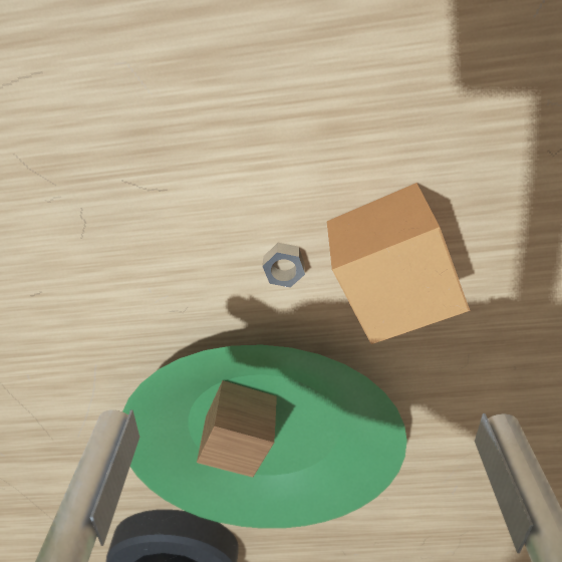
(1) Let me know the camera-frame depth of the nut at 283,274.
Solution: 8.3 inches, roughly.
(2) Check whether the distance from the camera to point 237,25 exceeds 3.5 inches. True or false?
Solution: true
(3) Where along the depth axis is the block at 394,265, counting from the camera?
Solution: Depth: 6.5 inches.
